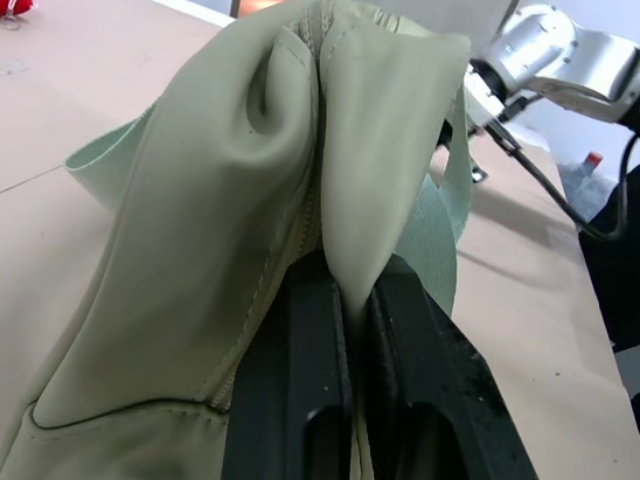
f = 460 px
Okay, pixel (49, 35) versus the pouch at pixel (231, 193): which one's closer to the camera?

The pouch at pixel (231, 193) is nearer the lens.

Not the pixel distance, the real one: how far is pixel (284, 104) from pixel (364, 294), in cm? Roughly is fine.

About 4 cm.

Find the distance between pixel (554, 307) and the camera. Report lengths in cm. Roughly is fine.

I'd say 34 cm.

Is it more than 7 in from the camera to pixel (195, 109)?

nope

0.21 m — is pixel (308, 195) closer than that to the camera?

yep

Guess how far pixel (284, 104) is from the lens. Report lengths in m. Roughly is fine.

Estimated at 0.09 m.

